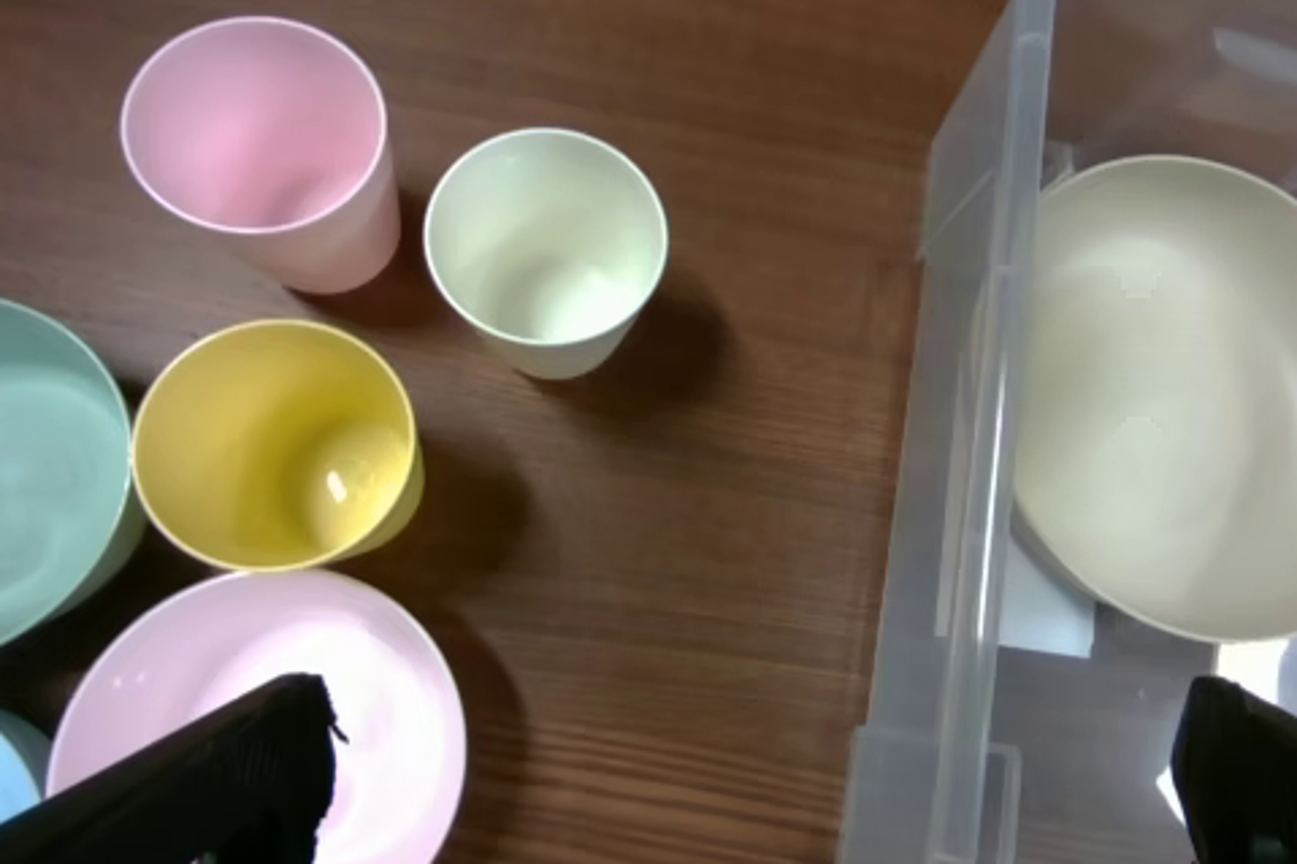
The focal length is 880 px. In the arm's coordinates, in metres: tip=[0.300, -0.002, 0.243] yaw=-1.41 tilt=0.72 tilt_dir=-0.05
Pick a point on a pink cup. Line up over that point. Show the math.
Pink cup: pixel (255, 144)
Where the gripper would land: (634, 654)
Gap right in the picture: about -0.152 m
Gap up in the picture: about 0.185 m
Picture right, in the arm's axes = (cos(yaw), sin(yaw)) = (cos(-1.41), sin(-1.41)) = (0.160, -0.987)
Picture up, in the arm's axes = (-sin(yaw), cos(yaw)) = (0.987, 0.160)
Move = gap right * picture right + gap up * picture up = -0.152 * (0.160, -0.987) + 0.185 * (0.987, 0.160) = (0.158, 0.180) m
Target = tip + move = (0.300, -0.002) + (0.158, 0.180) = (0.458, 0.178) m
Length of the move = sqrt(0.158^2 + 0.180^2) = 0.240 m
Lined up before the move (within 0.02 m)? 0.240 >= 0.02, so no
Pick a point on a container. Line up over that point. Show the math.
Container: pixel (1206, 39)
Where the gripper would land: (634, 654)
Gap right in the picture: about 0.209 m
Gap up in the picture: about 0.237 m
Picture right, in the arm's axes = (cos(yaw), sin(yaw)) = (cos(-1.41), sin(-1.41)) = (0.160, -0.987)
Picture up, in the arm's axes = (-sin(yaw), cos(yaw)) = (0.987, 0.160)
Move = gap right * picture right + gap up * picture up = 0.209 * (0.160, -0.987) + 0.237 * (0.987, 0.160) = (0.267, -0.168) m
Target = tip + move = (0.300, -0.002) + (0.267, -0.168) = (0.567, -0.170) m
Length of the move = sqrt(0.267^2 + (-0.168)^2) = 0.315 m
Lined up before the move (within 0.02 m)? 0.315 >= 0.02, so no
